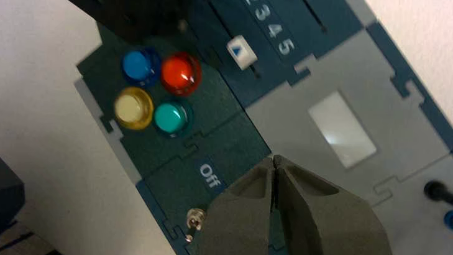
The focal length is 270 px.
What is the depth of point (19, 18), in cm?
32.4
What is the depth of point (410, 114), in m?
0.175
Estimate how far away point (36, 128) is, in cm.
32.5
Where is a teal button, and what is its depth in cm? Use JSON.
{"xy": [170, 113], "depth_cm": 19.6}
